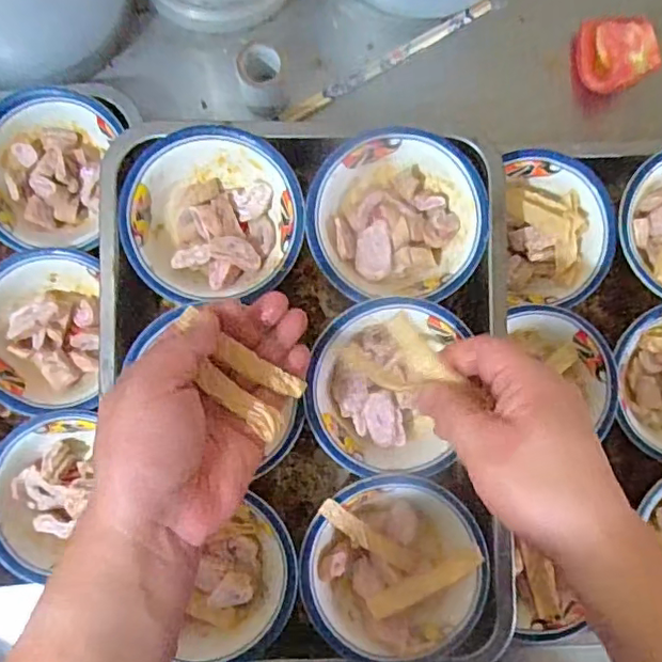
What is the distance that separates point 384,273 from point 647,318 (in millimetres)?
213

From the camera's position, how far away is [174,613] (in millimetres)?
298

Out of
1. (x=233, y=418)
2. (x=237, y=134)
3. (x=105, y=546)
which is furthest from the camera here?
(x=237, y=134)

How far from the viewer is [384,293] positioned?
0.43 m

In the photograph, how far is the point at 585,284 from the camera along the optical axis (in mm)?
471

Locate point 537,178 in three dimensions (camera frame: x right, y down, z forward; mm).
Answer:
(169, -125, 492)

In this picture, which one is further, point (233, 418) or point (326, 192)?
point (326, 192)

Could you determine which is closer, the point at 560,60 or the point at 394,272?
the point at 394,272

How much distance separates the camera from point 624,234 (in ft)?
1.54

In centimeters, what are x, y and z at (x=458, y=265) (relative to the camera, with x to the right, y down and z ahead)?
(9.2, -4.7, 43.3)

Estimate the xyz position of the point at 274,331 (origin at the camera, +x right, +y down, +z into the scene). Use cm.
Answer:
(-3.5, 0.0, 38.0)

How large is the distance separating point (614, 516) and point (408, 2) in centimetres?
43.4

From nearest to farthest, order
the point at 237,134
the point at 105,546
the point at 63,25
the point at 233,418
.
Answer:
the point at 105,546, the point at 233,418, the point at 237,134, the point at 63,25

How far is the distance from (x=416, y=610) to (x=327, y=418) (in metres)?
0.15

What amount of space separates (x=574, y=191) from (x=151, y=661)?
16.98 inches

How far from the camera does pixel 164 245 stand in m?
0.45

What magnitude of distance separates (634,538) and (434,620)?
0.19m

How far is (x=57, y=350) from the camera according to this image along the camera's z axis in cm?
47.7

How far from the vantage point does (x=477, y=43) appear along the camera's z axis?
532 millimetres

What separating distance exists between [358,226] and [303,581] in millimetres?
258

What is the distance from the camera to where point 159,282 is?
0.43 m

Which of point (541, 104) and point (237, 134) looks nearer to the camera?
point (237, 134)

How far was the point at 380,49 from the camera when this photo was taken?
0.52 m
